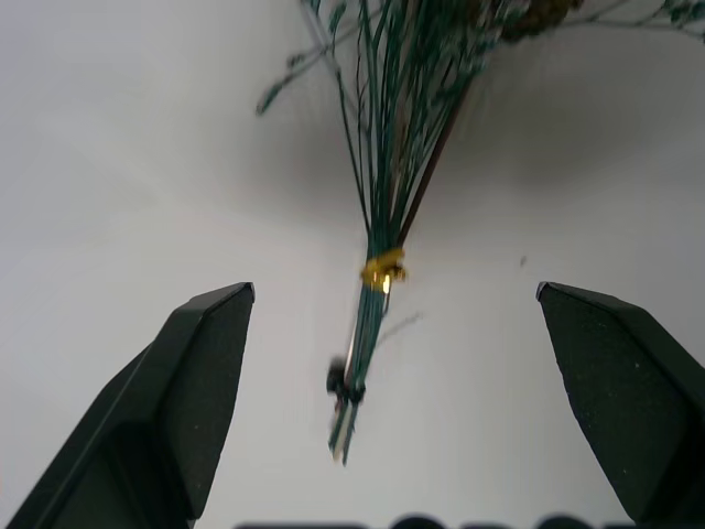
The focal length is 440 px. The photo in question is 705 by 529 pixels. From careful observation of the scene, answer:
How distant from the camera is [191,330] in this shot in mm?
72

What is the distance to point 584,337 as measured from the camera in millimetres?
85

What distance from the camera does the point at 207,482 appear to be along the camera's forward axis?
0.07 meters

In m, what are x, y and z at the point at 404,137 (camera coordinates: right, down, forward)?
(0.015, -0.037, 0.123)

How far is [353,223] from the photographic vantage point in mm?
144

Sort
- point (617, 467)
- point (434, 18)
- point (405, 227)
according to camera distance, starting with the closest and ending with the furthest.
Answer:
point (617, 467), point (434, 18), point (405, 227)

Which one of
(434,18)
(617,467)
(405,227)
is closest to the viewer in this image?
(617,467)

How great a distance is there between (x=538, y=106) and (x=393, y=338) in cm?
8.9

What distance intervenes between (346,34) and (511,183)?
6.8 cm

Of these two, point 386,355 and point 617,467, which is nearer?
point 617,467

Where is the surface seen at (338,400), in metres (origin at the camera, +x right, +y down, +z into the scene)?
(-0.006, 0.050, 0.164)

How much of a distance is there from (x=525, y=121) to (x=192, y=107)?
0.342ft

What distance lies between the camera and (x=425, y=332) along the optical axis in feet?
0.50

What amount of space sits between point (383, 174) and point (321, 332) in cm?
6.2

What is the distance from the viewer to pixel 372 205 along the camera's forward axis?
0.13m

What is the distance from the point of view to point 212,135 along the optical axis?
0.456 ft

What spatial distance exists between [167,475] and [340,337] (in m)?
0.10

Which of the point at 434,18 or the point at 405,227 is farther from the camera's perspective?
the point at 405,227

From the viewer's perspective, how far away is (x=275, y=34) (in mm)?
129

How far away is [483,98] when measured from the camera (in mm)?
131

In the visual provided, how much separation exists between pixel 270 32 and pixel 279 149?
0.112ft

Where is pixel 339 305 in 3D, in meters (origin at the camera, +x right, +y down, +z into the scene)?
(-0.005, 0.014, 0.153)
